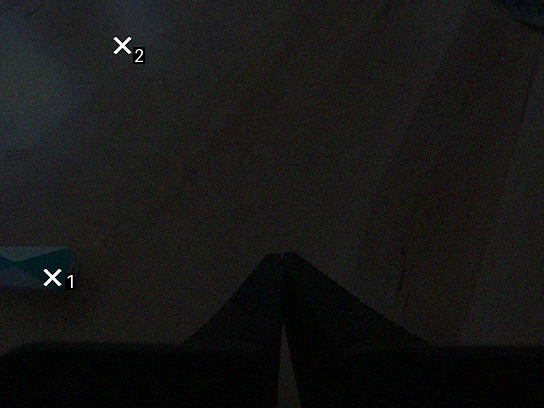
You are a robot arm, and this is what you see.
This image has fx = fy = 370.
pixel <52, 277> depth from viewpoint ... 4.4 inches
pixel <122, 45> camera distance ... 7.4 inches
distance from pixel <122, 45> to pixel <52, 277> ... 5.2 inches
